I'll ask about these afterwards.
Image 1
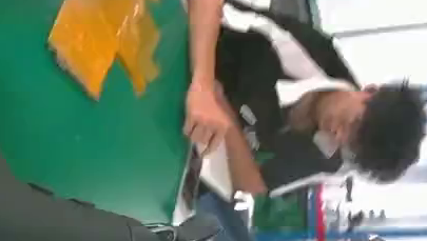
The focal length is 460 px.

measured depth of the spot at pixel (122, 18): 0.798 m
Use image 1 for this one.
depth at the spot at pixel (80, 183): 0.685 m
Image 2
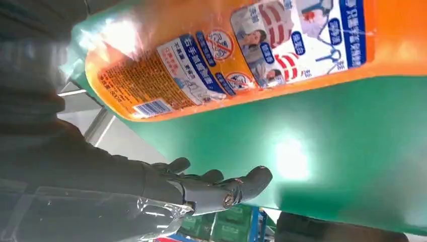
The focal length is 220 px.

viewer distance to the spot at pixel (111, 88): 0.138 m
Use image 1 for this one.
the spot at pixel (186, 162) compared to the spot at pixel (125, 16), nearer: the spot at pixel (125, 16)
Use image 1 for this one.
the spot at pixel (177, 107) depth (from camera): 1.009 m
